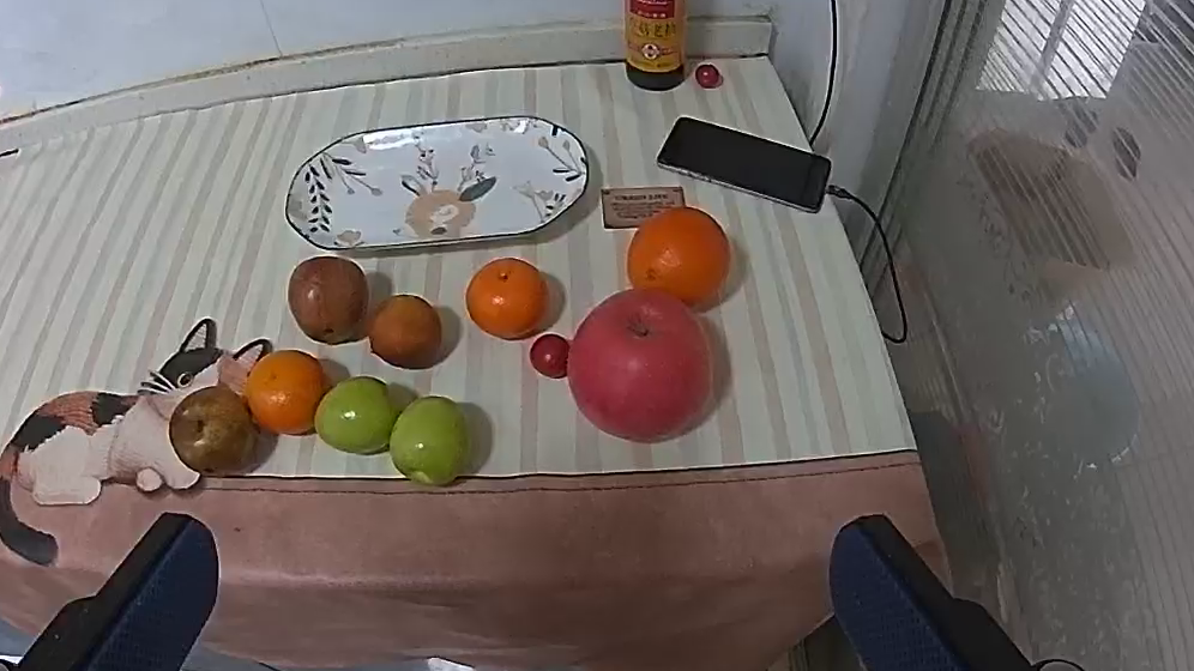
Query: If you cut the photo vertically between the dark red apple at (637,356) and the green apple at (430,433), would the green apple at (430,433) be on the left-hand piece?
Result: Yes.
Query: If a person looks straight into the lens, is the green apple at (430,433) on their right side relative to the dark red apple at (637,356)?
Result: Yes.
